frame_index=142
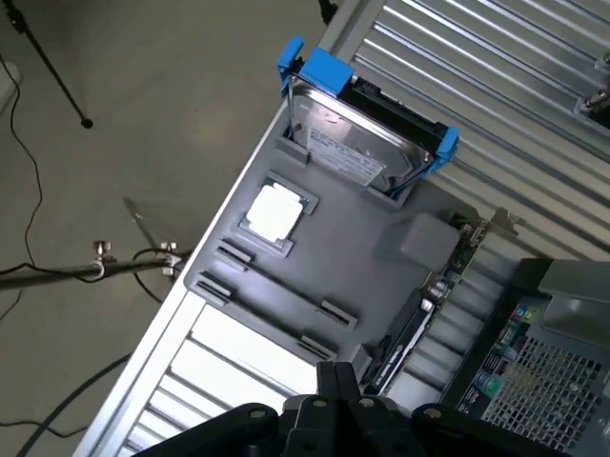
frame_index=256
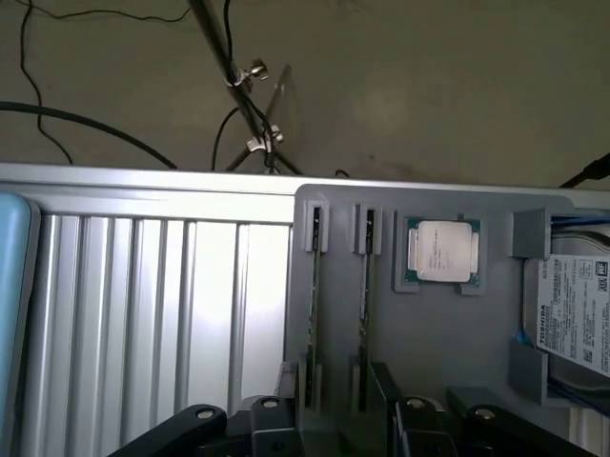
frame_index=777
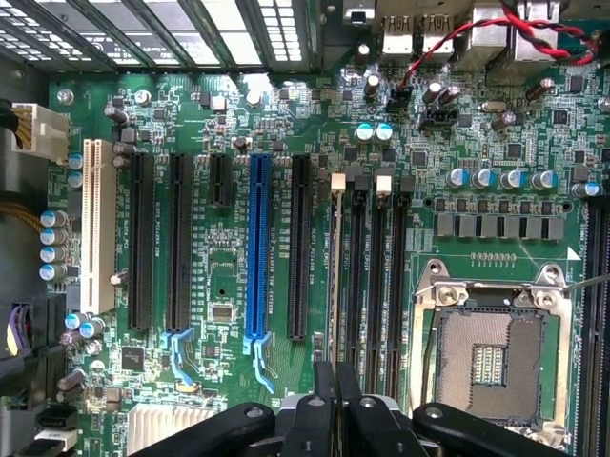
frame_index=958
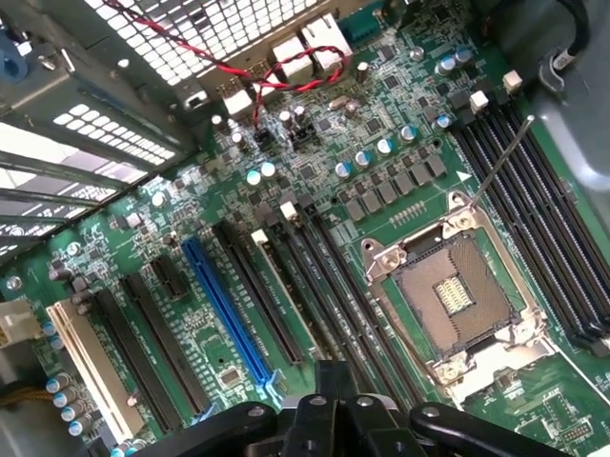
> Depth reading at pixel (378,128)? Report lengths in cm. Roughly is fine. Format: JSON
{"estimate_cm": 21}
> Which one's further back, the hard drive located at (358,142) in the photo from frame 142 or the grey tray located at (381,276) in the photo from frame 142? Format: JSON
{"estimate": "grey tray"}
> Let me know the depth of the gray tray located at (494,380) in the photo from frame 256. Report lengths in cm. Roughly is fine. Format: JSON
{"estimate_cm": 27}
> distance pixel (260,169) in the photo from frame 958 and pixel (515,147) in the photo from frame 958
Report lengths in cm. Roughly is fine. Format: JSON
{"estimate_cm": 14}
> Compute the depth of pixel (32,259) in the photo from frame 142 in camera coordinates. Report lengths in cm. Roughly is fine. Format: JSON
{"estimate_cm": 121}
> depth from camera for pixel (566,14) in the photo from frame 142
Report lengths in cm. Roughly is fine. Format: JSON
{"estimate_cm": 38}
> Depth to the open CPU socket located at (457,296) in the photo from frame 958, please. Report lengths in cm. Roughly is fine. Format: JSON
{"estimate_cm": 21}
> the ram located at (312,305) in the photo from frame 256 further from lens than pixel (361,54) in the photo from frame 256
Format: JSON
{"estimate": false}
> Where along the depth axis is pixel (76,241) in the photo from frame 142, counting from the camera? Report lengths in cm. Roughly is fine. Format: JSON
{"estimate_cm": 122}
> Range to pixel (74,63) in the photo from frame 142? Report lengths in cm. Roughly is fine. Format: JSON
{"estimate_cm": 126}
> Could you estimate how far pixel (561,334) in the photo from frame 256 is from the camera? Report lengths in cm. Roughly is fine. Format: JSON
{"estimate_cm": 22}
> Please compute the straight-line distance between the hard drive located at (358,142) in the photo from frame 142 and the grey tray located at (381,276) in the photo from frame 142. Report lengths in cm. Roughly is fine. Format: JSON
{"estimate_cm": 15}
